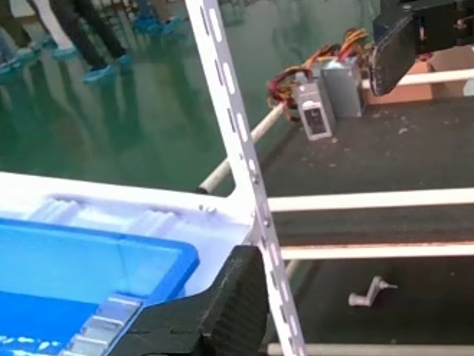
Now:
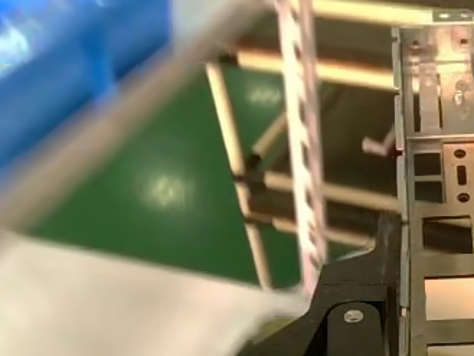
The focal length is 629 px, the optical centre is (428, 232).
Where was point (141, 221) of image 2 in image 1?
out of view
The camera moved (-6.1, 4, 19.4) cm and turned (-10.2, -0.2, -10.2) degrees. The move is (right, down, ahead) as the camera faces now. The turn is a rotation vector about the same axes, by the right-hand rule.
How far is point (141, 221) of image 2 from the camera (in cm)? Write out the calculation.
Same point in image 1: out of view, so can't triangulate
Depth ≈ 190.3 cm
